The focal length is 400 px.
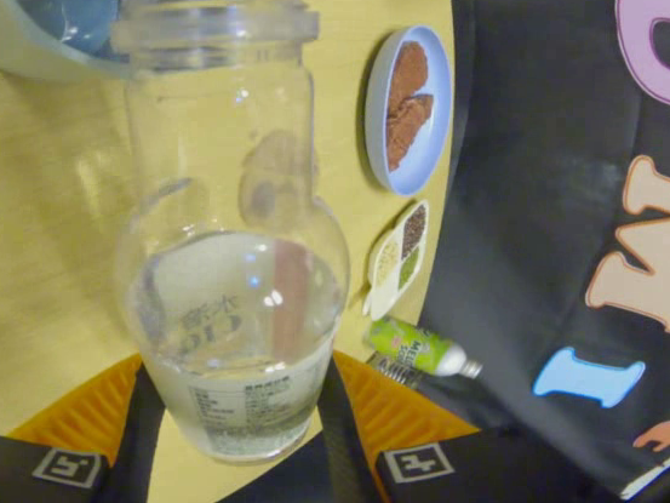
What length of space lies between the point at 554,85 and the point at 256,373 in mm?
762

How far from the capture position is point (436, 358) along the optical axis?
1.699 feet

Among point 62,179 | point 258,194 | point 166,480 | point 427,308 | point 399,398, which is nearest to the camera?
point 258,194

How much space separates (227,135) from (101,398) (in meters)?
0.100

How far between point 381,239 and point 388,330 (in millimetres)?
170

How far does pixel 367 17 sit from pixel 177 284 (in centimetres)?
37.1

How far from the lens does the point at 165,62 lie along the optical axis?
2.34 inches

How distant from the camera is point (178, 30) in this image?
2.17 inches

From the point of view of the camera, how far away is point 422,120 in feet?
1.465

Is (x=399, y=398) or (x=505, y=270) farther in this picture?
(x=505, y=270)

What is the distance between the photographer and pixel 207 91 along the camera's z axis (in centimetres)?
6.4

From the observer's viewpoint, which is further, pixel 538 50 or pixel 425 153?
pixel 538 50

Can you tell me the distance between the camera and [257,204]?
0.080 metres

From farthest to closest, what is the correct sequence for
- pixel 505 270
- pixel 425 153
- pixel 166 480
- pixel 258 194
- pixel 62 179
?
pixel 505 270 > pixel 425 153 > pixel 166 480 > pixel 62 179 > pixel 258 194

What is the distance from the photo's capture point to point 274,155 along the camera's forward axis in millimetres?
77

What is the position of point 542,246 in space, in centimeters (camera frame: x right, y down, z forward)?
(42.8, 0.4, 73.7)

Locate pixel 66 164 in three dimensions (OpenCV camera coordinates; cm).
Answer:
(-13.7, -4.9, 16.6)

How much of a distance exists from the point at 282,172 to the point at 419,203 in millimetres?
453

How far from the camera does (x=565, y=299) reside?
73.2 centimetres

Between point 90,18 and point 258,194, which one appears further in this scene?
point 90,18

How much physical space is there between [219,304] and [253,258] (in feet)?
0.046

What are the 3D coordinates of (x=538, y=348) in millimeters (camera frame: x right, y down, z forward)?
(473, 261, 796)

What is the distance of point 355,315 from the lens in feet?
1.742
